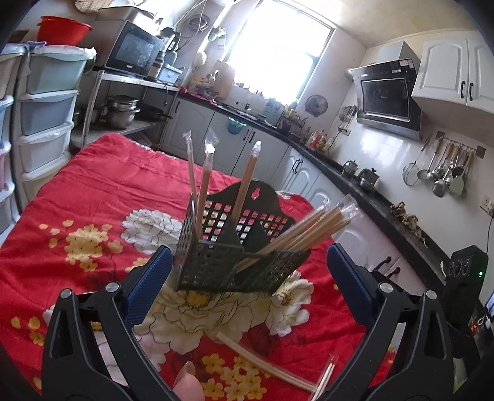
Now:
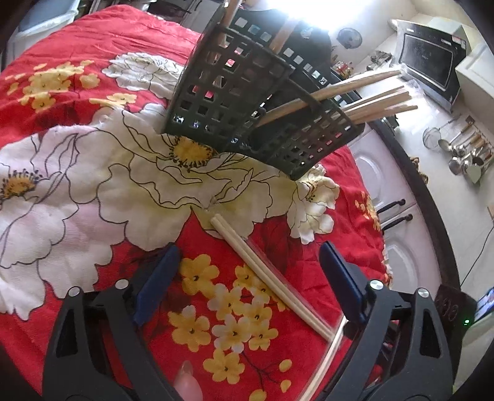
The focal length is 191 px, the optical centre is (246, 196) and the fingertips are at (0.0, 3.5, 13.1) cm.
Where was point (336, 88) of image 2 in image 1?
[280, 240]
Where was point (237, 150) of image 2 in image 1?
[226, 289]
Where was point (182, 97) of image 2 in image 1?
[184, 271]
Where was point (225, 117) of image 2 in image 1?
[213, 276]
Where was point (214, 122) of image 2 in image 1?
[207, 280]
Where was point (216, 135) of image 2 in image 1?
[210, 285]
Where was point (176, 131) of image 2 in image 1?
[186, 287]
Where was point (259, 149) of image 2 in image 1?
[240, 284]
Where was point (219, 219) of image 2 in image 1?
[220, 334]
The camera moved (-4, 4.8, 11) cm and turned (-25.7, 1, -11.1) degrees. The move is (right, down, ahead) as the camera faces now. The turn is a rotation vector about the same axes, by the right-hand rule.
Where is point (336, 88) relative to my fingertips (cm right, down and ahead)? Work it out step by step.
Match in image 1: (280, 240)
Lens distortion: too large to triangulate
Depth ≈ 13.0 cm
Right of the camera ≈ 7.7 cm
Down from the camera ≈ -9.2 cm
Offset = (right, down, depth) - fingertips = (7.7, -9.2, 13.0) - (0.0, 3.5, 13.1) = (7.7, -12.7, -0.1) cm
Is that point where the fingertips would close? no
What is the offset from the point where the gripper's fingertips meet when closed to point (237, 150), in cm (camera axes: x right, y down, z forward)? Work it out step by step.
Match in image 1: (226, 289)
Lens distortion: too large to triangulate
Depth ≈ 17.2 cm
Right of the camera ≈ -0.8 cm
Down from the camera ≈ -4.3 cm
Offset = (right, down, depth) - fingertips = (-0.8, -4.3, 17.2) - (0.0, 3.5, 13.1) = (-0.8, -7.8, 4.1) cm
Is that point where the fingertips would close? no
